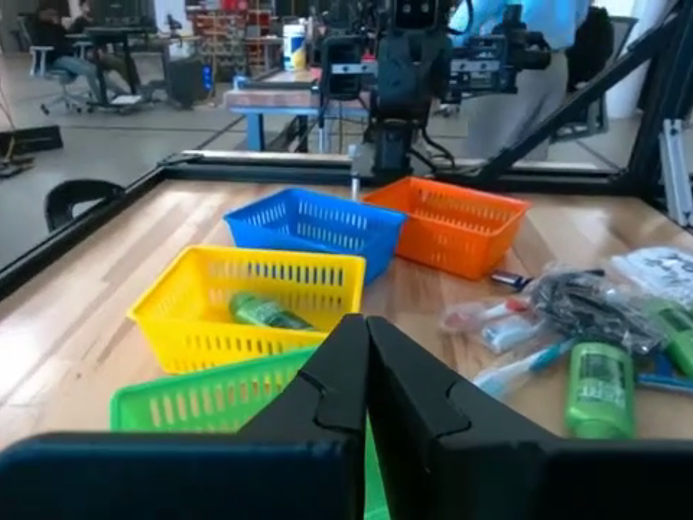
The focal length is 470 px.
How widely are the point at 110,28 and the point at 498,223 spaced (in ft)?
14.053

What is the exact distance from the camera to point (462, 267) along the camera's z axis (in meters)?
0.468

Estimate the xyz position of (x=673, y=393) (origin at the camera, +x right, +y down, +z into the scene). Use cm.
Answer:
(22.4, 9.2, 33.0)

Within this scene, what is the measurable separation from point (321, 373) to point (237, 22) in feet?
14.232

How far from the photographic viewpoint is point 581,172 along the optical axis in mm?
732

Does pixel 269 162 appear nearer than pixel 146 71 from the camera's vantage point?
Yes

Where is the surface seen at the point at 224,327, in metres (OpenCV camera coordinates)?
(-0.079, 0.043, 0.298)

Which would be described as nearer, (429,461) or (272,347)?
(429,461)

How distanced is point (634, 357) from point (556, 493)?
1.179 ft

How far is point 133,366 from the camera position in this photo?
0.336 meters

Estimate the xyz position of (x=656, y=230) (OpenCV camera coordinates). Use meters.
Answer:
(0.379, -0.036, 0.591)

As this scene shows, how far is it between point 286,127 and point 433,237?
1.698 m

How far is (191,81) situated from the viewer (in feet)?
12.987

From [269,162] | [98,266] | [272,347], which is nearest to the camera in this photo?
[272,347]

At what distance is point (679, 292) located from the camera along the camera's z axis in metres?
0.420

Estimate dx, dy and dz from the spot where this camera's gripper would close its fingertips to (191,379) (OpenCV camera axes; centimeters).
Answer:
(-8.8, 4.5, 13.8)

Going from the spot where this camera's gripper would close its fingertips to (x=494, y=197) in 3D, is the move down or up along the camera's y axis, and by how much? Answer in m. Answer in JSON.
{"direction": "up", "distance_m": 0.088}

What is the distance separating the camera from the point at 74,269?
463mm

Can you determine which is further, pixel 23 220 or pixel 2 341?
pixel 23 220

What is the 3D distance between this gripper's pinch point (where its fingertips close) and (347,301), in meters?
0.277

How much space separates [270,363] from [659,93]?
653 millimetres

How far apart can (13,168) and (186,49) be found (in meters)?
1.692

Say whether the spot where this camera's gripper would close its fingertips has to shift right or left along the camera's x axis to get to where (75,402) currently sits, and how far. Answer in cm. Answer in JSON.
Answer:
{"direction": "left", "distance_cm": 18.6}

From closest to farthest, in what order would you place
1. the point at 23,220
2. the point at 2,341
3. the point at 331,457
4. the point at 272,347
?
the point at 331,457 → the point at 272,347 → the point at 2,341 → the point at 23,220

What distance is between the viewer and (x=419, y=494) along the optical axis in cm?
6.5

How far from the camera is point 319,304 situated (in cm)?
39.1

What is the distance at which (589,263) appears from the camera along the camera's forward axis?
19.95 inches
